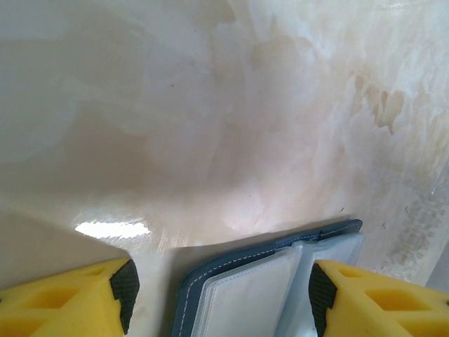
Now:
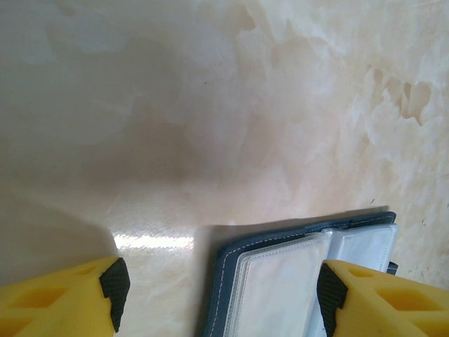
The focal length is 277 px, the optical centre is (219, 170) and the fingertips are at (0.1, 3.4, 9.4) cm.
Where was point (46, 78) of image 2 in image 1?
out of view
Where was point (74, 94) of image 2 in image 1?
out of view
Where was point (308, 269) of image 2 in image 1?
[277, 288]
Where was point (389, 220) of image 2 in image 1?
[356, 228]
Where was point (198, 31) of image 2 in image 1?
[165, 21]
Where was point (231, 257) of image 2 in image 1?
[196, 284]
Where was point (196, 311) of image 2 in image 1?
out of view
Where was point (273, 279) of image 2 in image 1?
[241, 302]
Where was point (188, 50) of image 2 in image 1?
[152, 44]
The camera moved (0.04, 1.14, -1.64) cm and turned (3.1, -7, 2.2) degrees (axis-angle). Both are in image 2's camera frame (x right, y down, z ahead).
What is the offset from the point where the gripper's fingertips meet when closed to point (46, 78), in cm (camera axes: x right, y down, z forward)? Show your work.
In image 1: out of view, so can't triangulate
Estimated depth ≈ 7.4 cm
Right of the camera = (x - centre x) × depth / focal length = (46 - 219) × 7.4 / 277 = -4.6 cm
Down from the camera = (y - centre y) × depth / focal length = (78 - 170) × 7.4 / 277 = -2.5 cm
From the fingertips = (right, down, depth) - fingertips = (-4.6, -2.5, 7.4) - (0.1, 3.4, 9.4) = (-4.7, -5.9, -2.0) cm
If I closed now, would that point be between the fingertips? no
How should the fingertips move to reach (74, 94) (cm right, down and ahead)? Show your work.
In image 1: out of view, so can't triangulate
Estimated depth ≈ 7.9 cm
Right of the camera = (x - centre x) × depth / focal length = (74 - 219) × 7.9 / 277 = -4.1 cm
Down from the camera = (y - centre y) × depth / focal length = (94 - 170) × 7.9 / 277 = -2.2 cm
From the fingertips = (right, down, depth) - fingertips = (-4.1, -2.2, 7.9) - (0.1, 3.4, 9.4) = (-4.2, -5.6, -1.5) cm
If I closed now, would that point be between the fingertips? no
